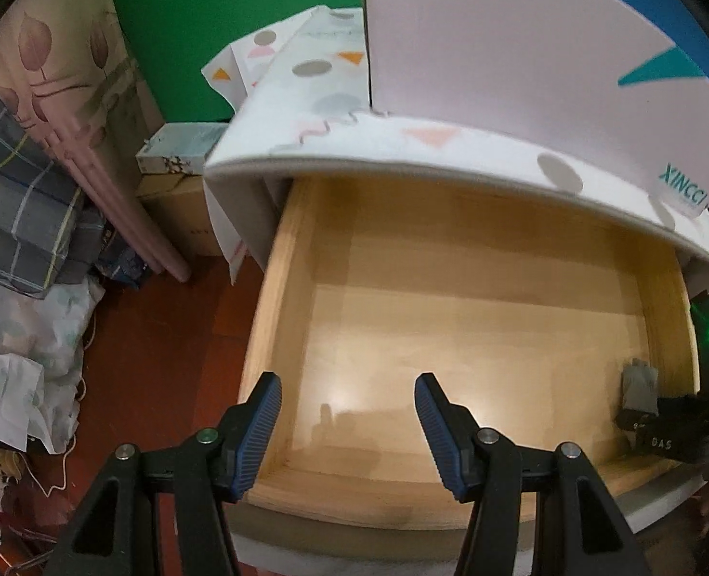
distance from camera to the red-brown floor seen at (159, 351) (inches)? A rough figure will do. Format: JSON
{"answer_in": 22}
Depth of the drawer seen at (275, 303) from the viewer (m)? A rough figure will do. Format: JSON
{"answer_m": 0.18}
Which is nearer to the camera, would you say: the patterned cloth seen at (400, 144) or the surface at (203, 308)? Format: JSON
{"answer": "patterned cloth seen at (400, 144)"}
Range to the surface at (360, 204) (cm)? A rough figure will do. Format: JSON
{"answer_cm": 30}
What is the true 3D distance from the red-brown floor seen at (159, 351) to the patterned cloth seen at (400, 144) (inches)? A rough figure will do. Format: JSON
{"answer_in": 27}
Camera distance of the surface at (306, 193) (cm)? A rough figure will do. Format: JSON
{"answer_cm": 22}
